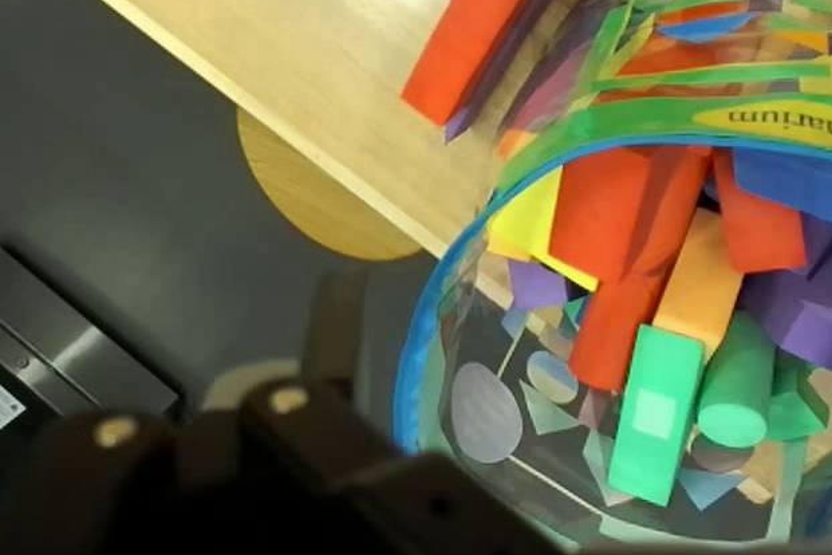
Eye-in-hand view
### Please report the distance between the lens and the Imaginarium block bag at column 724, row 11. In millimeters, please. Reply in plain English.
It's about 453 mm away.

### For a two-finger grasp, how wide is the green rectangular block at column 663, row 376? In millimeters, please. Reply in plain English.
I'd put it at 39 mm.

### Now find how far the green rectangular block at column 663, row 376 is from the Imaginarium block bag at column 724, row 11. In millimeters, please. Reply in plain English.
I'd say 214 mm.

